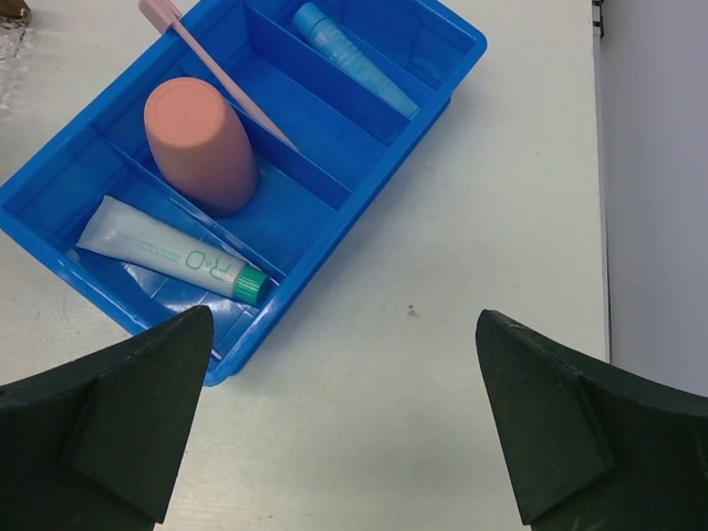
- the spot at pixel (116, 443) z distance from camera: 88 mm
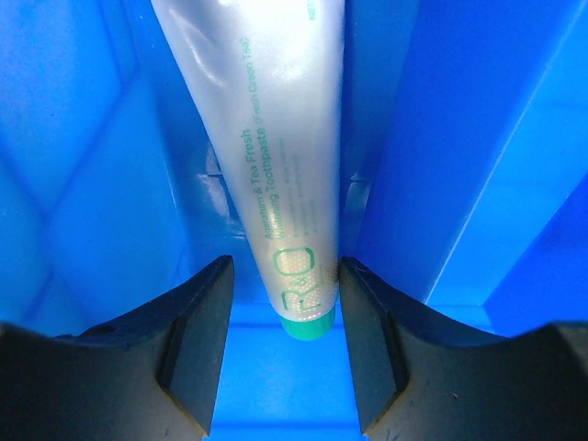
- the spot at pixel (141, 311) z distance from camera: 86 mm
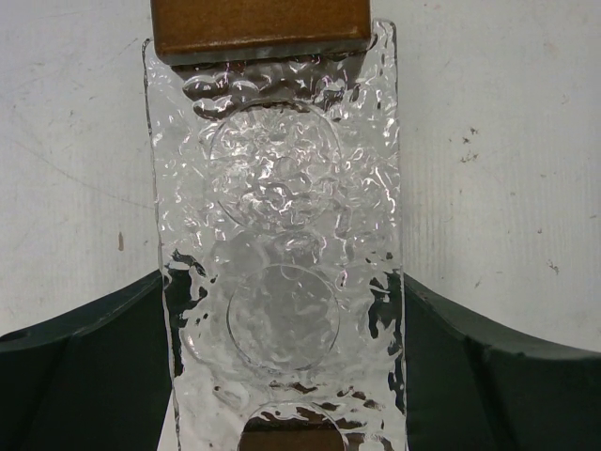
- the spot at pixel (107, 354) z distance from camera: 88 mm
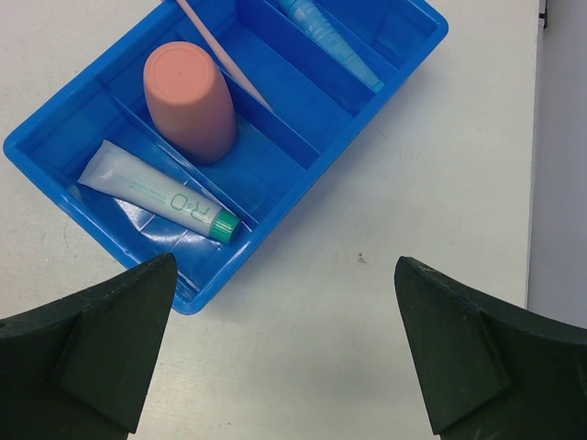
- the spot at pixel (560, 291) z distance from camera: 379 mm
